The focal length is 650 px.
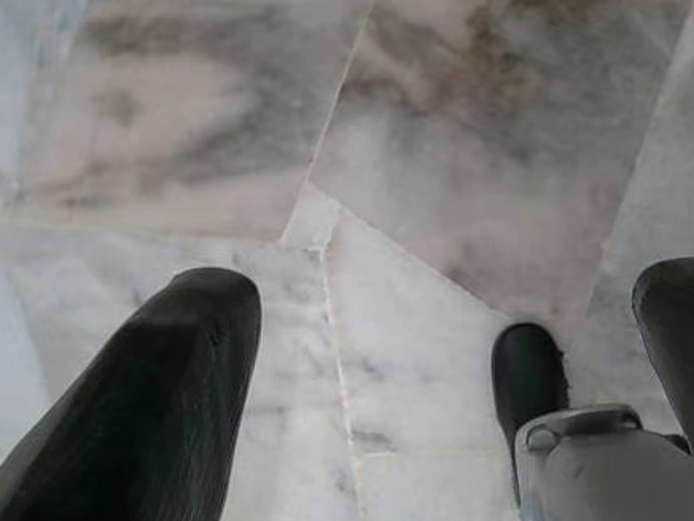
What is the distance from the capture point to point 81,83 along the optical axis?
0.73 m

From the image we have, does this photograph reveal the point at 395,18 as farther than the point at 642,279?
Yes

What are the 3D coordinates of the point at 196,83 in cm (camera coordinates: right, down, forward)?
(-15.7, -18.6, 69.8)

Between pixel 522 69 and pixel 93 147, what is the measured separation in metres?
0.46

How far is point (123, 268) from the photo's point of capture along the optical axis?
2.324 feet

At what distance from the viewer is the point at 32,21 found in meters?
0.75

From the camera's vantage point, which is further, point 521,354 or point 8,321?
point 8,321

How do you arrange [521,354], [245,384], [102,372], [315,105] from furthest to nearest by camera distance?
[315,105] → [521,354] → [245,384] → [102,372]

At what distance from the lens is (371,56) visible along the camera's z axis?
0.66 meters

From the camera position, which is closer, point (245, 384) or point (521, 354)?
point (245, 384)

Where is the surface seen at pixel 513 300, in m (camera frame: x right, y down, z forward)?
(0.164, 0.040, 0.625)

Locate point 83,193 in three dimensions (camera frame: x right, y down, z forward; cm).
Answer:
(-28.0, -7.2, 72.1)

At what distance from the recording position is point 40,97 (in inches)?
29.08

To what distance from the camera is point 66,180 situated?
72.7 cm

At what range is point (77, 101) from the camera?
2.389 ft

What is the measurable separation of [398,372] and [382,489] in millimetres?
119

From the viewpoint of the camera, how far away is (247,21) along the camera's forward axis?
2.262ft

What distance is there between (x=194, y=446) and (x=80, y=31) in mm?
763

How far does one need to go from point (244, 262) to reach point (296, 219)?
0.07 metres

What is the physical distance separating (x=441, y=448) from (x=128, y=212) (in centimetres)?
40.8

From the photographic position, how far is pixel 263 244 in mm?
678

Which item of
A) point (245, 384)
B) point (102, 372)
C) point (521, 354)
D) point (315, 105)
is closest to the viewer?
point (102, 372)

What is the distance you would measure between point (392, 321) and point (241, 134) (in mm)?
249
